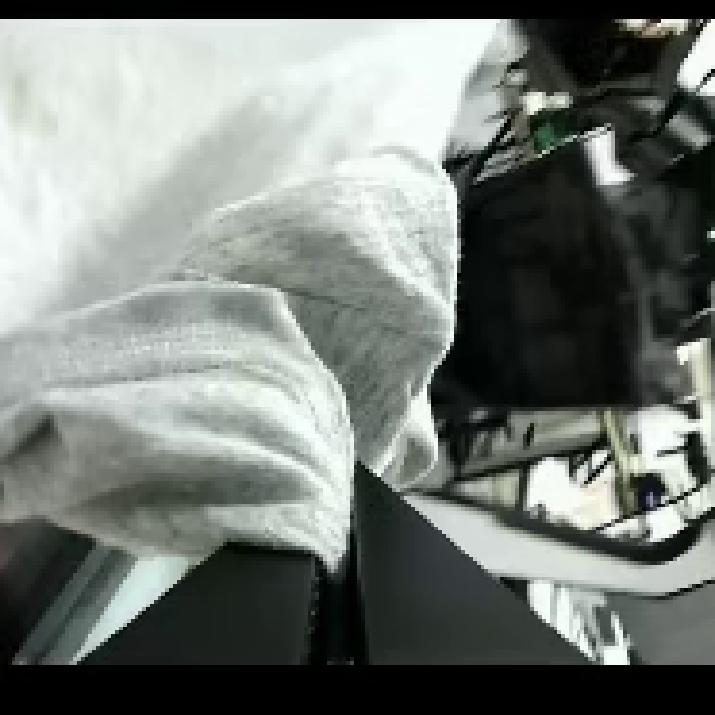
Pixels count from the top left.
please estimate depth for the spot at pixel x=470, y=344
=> 184 cm
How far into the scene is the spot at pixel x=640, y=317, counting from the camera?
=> 167 cm
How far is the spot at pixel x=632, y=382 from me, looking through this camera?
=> 173 cm
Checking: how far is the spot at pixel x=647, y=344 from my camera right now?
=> 170 cm
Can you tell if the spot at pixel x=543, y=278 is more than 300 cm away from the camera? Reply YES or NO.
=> NO
